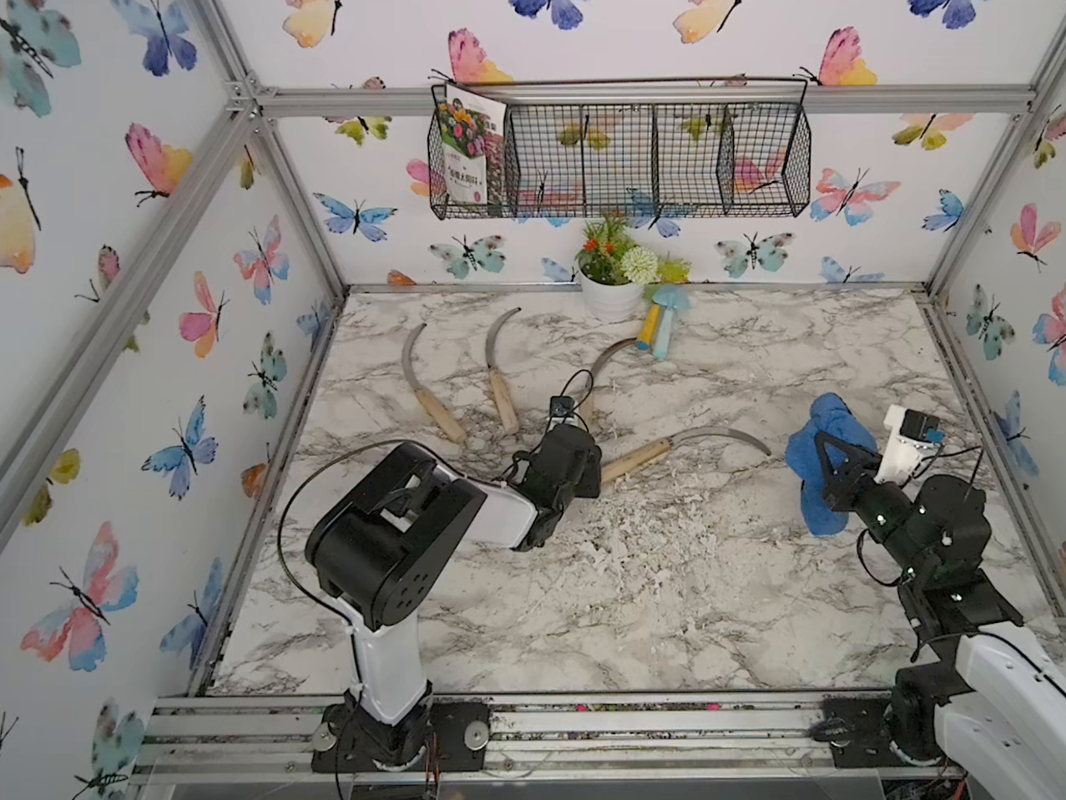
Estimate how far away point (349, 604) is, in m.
0.525
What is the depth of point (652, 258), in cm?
105.6
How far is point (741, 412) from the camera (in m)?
1.055
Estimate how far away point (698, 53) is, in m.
0.920
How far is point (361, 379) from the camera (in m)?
1.097
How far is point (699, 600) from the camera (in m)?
0.861
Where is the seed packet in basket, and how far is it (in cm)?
(469, 124), 89.5 cm
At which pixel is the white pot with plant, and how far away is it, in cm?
(618, 272), 107.1 cm
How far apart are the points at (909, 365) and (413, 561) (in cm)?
94.2
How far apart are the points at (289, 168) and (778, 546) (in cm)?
97.8
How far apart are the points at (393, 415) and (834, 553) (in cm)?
72.3
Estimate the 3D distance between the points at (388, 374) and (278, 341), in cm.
18.9
